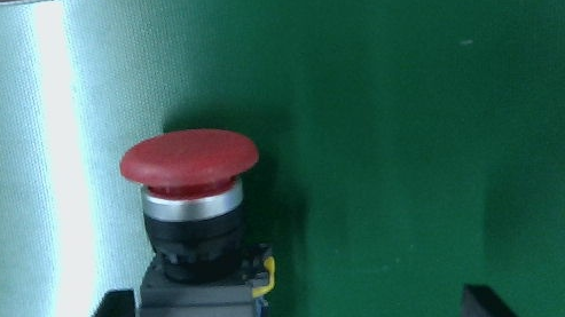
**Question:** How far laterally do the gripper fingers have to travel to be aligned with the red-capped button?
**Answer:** left 2.7 cm

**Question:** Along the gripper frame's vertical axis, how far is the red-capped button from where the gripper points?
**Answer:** up 4.5 cm

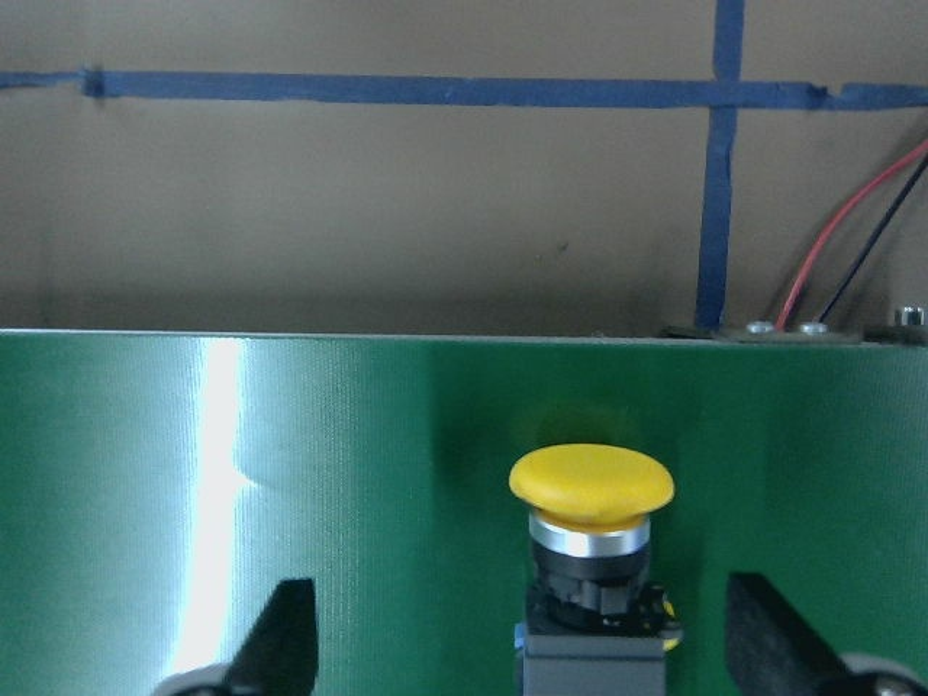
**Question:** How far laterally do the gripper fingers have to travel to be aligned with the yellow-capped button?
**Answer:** right 1.9 cm

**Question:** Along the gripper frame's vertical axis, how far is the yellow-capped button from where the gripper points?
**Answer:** up 2.4 cm

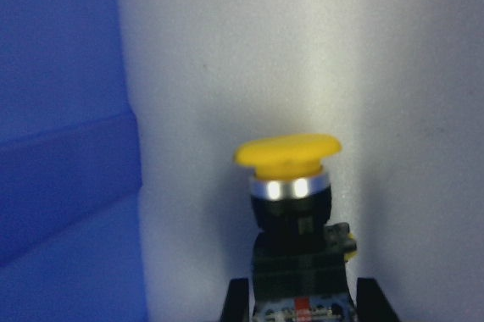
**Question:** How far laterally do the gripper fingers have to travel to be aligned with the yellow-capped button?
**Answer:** left 0.6 cm

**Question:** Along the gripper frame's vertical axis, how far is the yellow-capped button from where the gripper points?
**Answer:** up 6.2 cm

